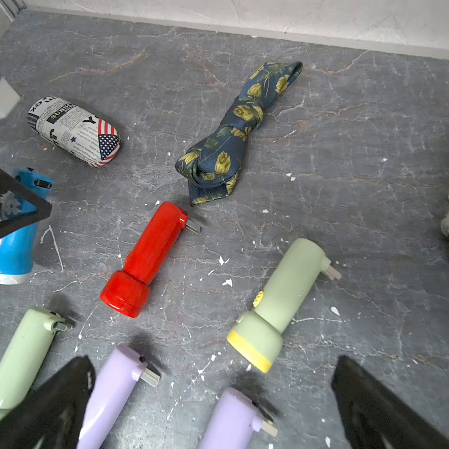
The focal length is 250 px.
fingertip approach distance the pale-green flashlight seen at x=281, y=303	11 cm.
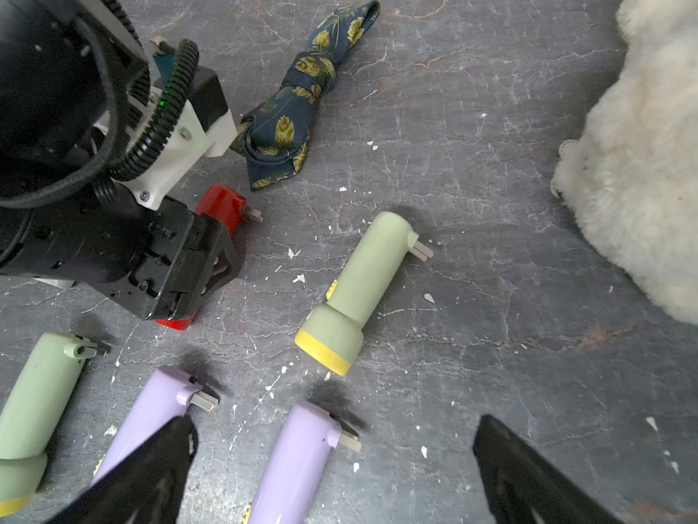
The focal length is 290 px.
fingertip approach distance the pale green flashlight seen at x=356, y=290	12 cm.
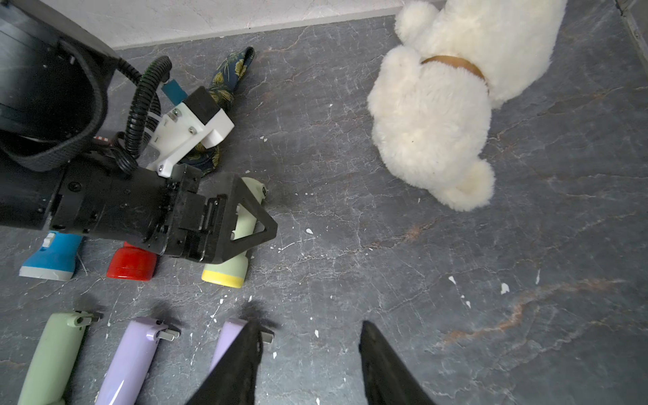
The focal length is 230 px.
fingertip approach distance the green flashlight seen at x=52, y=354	9 cm.
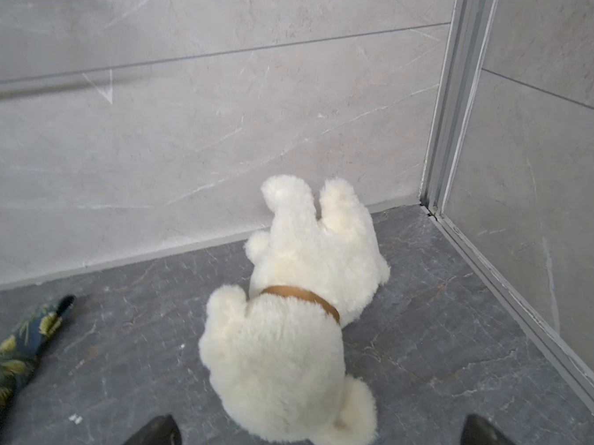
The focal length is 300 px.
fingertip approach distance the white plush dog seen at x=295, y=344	11 cm.
